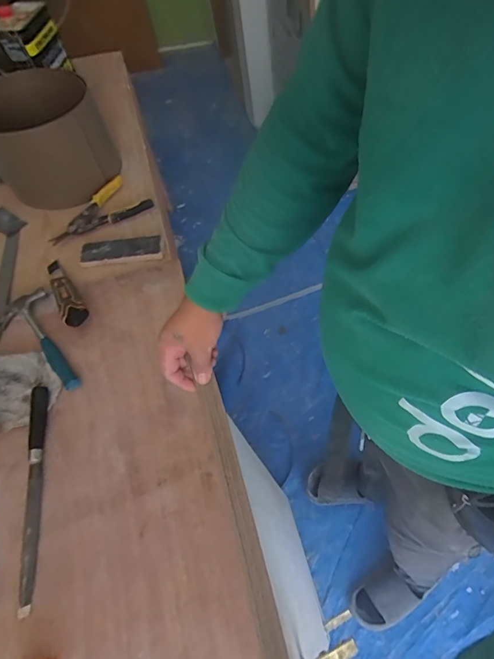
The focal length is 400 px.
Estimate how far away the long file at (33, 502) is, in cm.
60.9
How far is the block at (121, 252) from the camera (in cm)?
87.5
